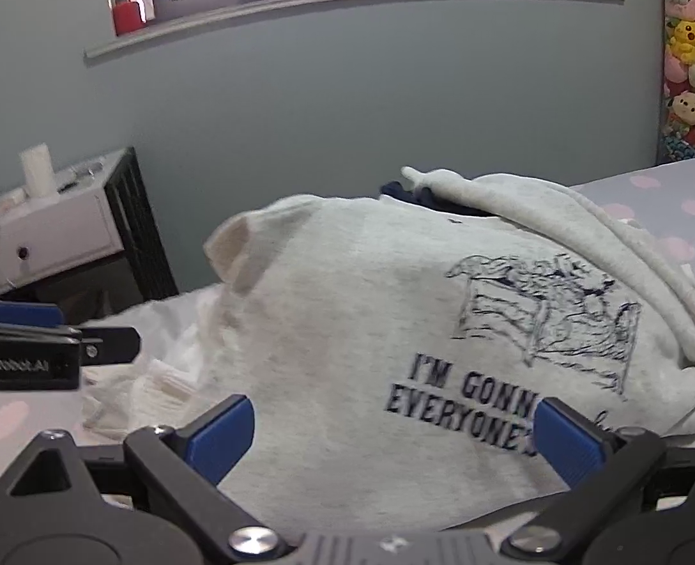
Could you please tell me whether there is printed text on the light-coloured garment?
Yes, there is.

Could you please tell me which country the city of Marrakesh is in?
Marrakesh is in Morocco.

Depth check: which is nearer the camera, the surface at (x=151, y=139) or the surface at (x=472, y=348)?
The surface at (x=472, y=348).

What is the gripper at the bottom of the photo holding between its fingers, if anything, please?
Nothing; it's open.

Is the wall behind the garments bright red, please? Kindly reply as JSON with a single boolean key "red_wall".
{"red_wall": false}

Guess how far the white bedside cabinet at (x=41, y=241) is from the lens. (in cm) No need to be exact.
~86 cm.

